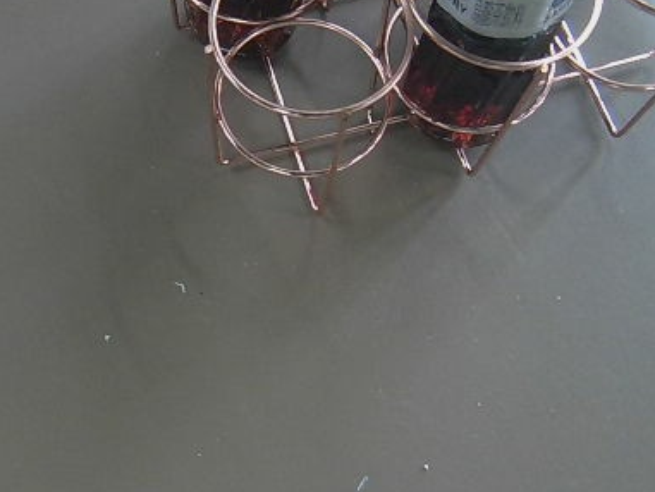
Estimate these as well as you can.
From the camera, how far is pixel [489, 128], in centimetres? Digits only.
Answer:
42
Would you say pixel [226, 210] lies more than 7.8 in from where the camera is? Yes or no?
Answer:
Yes.
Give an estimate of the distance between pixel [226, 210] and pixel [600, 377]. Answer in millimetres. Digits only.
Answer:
216
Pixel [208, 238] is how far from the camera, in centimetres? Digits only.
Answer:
43
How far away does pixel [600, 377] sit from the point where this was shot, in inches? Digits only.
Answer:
17
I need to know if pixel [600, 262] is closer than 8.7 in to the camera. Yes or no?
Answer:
No.
